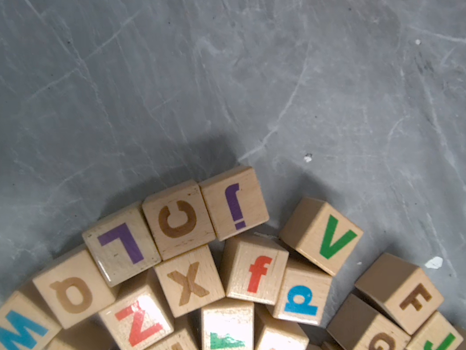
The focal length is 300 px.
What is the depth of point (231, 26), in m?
0.165
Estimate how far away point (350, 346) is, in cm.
17.9
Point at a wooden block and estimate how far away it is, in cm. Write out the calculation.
Location: (324, 236)
Edges: (293, 213), (350, 254)
Span in pixels = √((350 − 293)² + (254 − 213)²) = 70 px
Actual span ≈ 3.8 cm
Distance = focal length × actual span / span in pixels = 300 × 3.8 / 70 = 16.3 cm
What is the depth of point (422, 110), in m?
0.189
